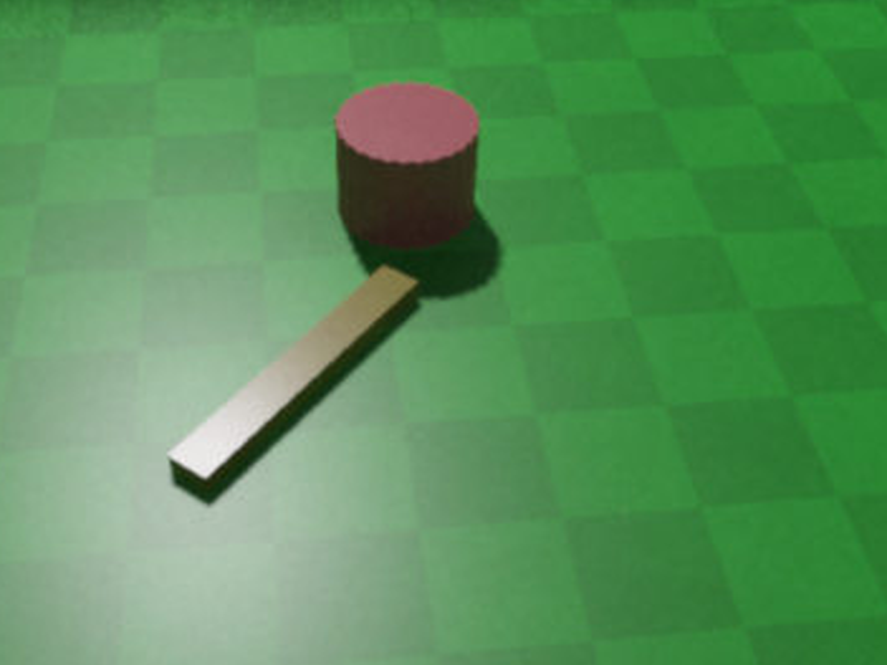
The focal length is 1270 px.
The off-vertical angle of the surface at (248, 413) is 89°.
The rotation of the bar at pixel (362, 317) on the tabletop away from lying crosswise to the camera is 56°.
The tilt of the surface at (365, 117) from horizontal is 0°.
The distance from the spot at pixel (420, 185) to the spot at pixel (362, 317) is 4 centimeters.
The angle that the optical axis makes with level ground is 43°.
